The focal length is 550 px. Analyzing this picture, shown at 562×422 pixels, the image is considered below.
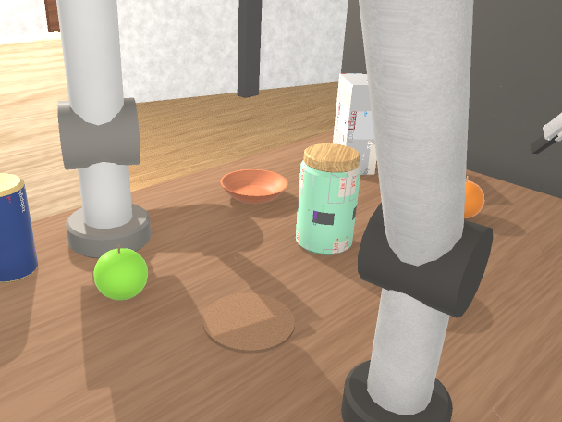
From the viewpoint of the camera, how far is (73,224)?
725 mm

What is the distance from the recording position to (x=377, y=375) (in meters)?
0.462

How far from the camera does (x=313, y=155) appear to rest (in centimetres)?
71.3

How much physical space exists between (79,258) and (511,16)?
0.803 metres

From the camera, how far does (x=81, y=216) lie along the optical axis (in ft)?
2.456

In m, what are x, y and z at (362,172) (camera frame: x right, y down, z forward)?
(0.151, -0.071, 1.028)

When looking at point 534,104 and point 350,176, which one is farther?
point 534,104

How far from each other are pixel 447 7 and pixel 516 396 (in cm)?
42.0

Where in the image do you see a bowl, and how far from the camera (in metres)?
[253, 185], 0.945 metres

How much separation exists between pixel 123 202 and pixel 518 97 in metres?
0.704

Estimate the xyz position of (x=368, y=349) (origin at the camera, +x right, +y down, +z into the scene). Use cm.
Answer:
(9.2, 14.7, 58.8)

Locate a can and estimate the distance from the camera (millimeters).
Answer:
(2,227), 619 millimeters

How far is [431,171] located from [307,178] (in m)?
0.398

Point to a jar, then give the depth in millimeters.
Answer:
(327, 198), 715 millimeters

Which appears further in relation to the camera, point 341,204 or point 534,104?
point 534,104

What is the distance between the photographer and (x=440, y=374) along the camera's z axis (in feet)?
1.839

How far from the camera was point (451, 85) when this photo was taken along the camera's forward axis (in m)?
0.286

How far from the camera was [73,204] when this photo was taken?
80.36 inches

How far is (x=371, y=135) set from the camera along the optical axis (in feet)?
3.273
